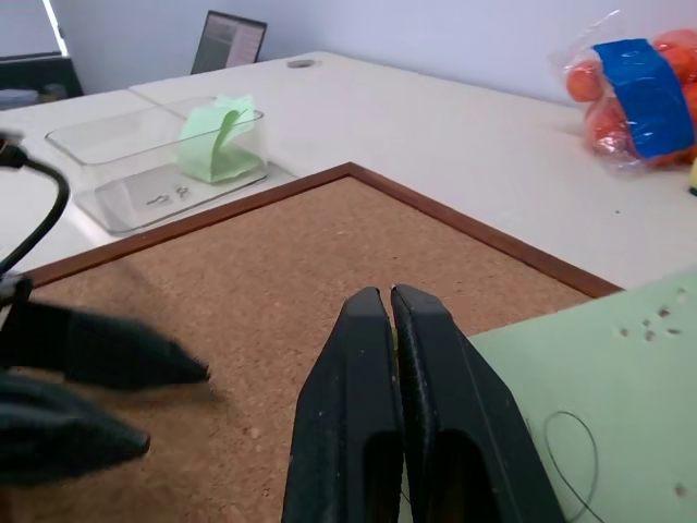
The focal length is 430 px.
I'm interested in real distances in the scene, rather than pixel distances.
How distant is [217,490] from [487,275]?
174mm

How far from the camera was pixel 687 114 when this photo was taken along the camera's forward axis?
13.78 inches

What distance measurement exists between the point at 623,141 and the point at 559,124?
111 millimetres

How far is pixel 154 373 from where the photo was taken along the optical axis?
6.66 inches

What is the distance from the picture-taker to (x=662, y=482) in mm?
69

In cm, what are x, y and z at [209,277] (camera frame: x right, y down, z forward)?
(-7.6, 0.8, 24.5)

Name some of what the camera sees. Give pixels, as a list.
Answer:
- green note [592, 371]

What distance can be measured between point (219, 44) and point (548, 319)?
112.2 centimetres

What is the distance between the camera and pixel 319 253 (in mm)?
264

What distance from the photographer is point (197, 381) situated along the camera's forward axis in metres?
0.173

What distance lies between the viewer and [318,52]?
0.846 meters

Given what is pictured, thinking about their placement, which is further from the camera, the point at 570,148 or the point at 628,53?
the point at 570,148

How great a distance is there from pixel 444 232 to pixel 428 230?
11 mm

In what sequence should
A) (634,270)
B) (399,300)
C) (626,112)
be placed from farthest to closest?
(626,112), (634,270), (399,300)

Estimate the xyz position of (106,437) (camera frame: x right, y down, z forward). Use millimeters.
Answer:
(-66, 49, 118)

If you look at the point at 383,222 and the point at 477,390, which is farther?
the point at 383,222

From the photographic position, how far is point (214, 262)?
0.846 ft

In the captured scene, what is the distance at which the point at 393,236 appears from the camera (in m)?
0.278
